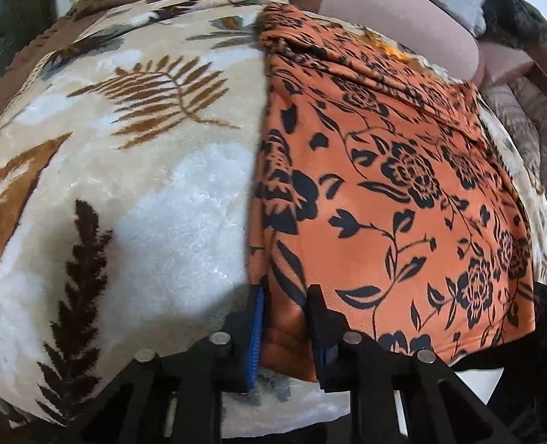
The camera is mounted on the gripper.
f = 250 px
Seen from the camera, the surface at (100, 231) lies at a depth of 0.12 m.
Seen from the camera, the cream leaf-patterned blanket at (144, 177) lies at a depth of 0.14 m.
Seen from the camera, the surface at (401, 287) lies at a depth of 0.14 m.
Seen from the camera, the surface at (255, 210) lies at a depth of 0.14 m.
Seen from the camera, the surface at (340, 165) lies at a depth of 0.17 m.
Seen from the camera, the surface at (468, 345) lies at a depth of 0.16 m.
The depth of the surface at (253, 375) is 0.07 m.
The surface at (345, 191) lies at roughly 0.16 m from the camera.
